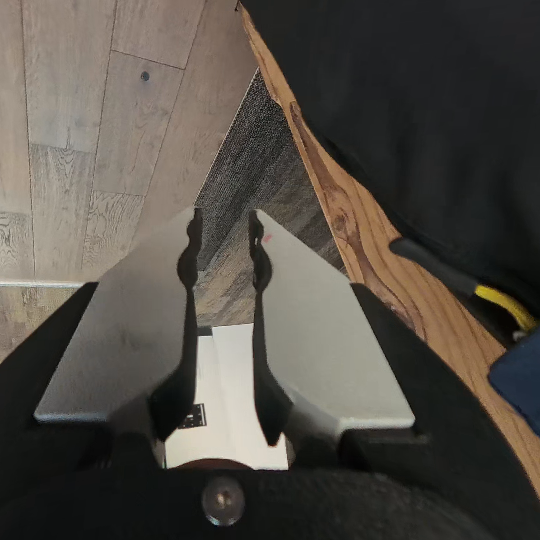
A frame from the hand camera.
### Who's closer to the camera, pixel (128, 122) or pixel (425, 419)?
pixel (425, 419)

### Who's closer to the camera, pixel (399, 428) or pixel (456, 306)?
pixel (399, 428)

### Who's closer to the camera, pixel (393, 433) or pixel (233, 439)?
pixel (393, 433)

### From this vantage point, how far off is pixel (243, 449)? A rough figure will do.
87 in

### Measure the straight-line distance from pixel (425, 419) to pixel (243, 449). A rough figure will do.
94 in

